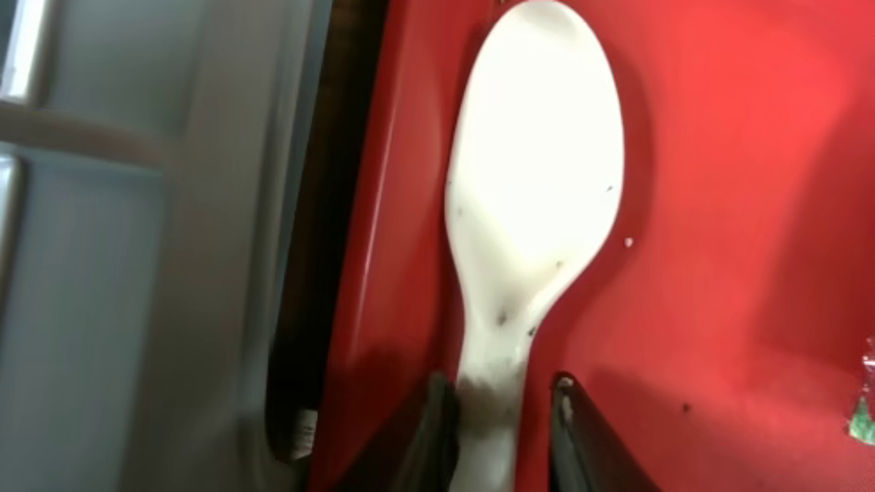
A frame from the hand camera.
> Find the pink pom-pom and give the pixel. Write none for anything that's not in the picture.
none
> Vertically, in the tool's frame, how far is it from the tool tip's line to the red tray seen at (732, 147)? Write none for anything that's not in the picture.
Up: 4 cm
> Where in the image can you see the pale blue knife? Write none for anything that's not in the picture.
none
